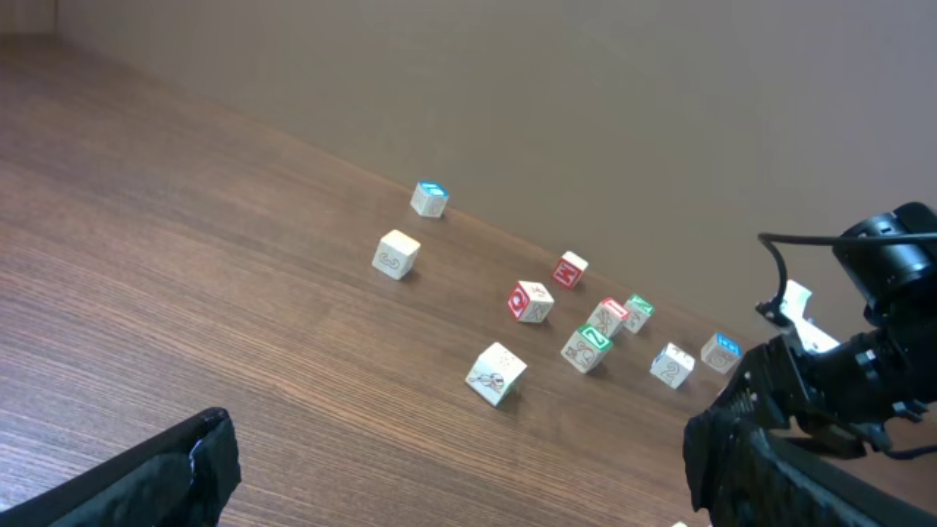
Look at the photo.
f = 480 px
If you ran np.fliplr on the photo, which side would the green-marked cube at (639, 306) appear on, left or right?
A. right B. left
B. left

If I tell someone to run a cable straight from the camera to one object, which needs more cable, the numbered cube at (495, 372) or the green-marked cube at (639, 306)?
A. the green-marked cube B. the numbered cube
A. the green-marked cube

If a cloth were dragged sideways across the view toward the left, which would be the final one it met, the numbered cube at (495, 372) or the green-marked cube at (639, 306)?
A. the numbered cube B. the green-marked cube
A. the numbered cube

